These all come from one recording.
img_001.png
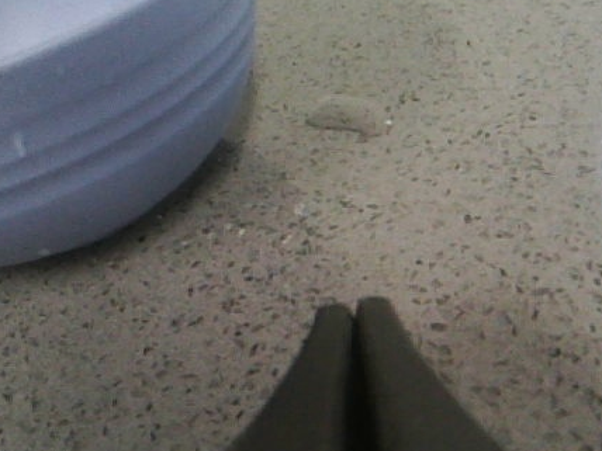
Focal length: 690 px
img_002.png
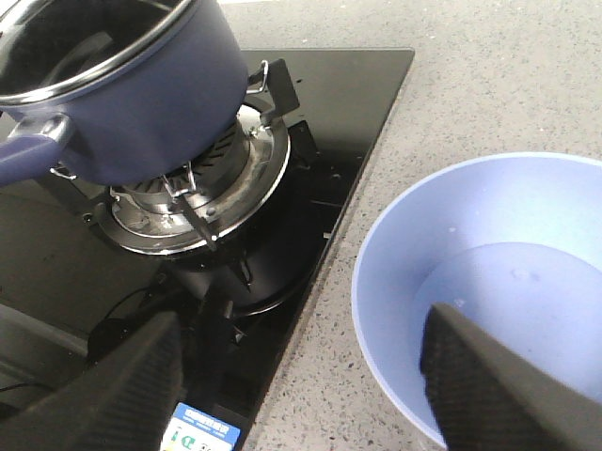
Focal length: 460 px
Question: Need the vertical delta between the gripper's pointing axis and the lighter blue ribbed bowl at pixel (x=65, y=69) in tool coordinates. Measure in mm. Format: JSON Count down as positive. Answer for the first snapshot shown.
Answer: {"down_mm": -42}

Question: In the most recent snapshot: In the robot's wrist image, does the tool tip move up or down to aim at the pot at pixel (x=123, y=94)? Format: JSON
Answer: {"answer": "up"}

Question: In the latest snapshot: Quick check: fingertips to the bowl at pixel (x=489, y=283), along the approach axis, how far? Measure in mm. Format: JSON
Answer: {"answer_mm": 131}

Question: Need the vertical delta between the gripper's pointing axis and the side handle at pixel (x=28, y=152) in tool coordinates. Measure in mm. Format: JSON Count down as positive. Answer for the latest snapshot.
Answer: {"down_mm": -15}

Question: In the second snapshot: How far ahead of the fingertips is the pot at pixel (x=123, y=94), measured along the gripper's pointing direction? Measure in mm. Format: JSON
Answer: {"answer_mm": 171}

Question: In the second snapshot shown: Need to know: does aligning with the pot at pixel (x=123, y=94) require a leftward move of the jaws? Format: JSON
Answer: {"answer": true}

